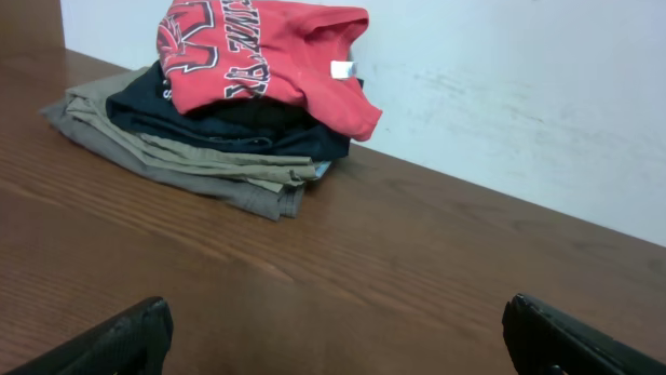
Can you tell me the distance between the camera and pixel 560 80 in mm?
516

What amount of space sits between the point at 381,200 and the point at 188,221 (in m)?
0.248

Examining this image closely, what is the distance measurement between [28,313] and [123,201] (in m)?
0.131

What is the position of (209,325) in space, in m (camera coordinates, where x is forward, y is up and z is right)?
(0.263, -0.104, -0.092)

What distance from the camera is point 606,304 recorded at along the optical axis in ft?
1.375

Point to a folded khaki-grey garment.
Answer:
(175, 158)

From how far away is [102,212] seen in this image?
32.8 cm

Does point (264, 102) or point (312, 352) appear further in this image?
point (264, 102)

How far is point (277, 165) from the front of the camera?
15.39 inches

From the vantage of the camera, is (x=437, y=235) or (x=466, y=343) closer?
(x=466, y=343)

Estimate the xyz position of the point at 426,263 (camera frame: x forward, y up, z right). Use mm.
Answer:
(394, -85, 106)

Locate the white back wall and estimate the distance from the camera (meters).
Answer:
(510, 80), 0.528 meters

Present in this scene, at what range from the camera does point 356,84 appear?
0.425 m

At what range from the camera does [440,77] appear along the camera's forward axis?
54.3 cm

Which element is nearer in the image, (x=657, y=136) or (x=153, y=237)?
(x=153, y=237)

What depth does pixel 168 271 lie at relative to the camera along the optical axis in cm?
29.3

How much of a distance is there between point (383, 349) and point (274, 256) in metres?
0.130

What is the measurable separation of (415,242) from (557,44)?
0.360m

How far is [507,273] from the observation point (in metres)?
0.417
